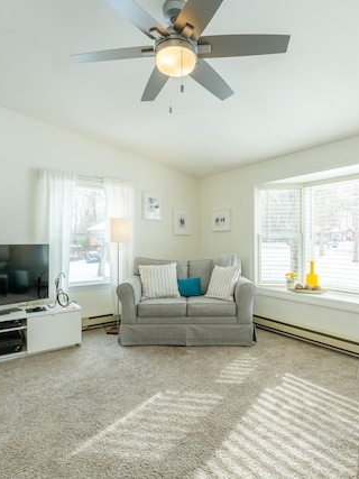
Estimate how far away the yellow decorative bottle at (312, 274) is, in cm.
382.2
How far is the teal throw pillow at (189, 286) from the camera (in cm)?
395.4
